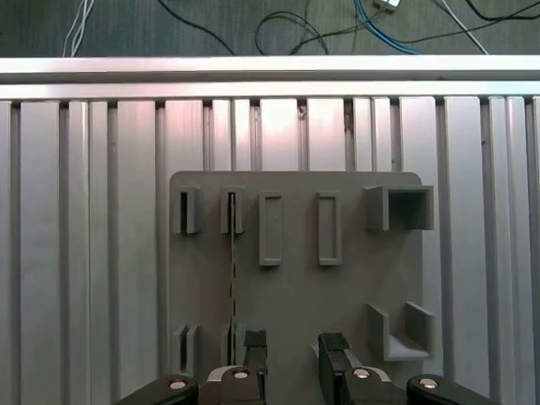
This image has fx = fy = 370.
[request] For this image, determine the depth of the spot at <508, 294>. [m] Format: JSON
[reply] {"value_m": 0.312}
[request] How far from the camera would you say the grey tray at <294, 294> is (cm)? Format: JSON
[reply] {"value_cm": 29.9}
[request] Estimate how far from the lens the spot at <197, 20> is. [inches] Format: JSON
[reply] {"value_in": 45.8}
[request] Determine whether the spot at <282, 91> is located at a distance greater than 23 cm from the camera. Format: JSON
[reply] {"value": true}
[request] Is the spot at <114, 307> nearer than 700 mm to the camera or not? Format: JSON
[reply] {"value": true}
